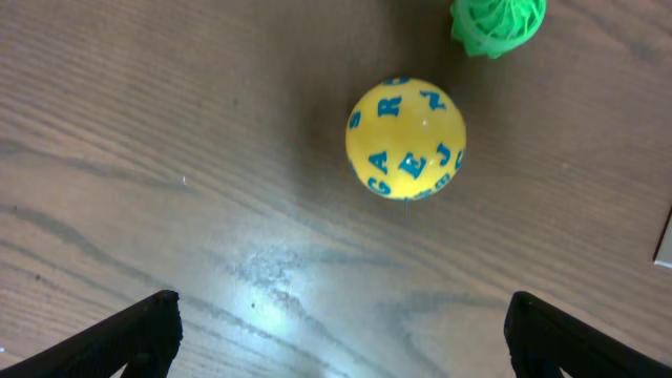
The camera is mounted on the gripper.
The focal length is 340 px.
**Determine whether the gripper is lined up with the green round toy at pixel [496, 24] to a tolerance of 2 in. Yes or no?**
No

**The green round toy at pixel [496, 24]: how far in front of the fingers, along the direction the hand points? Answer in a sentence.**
For the fingertips to be even with the green round toy at pixel [496, 24], the arm must advance 14.8 cm.

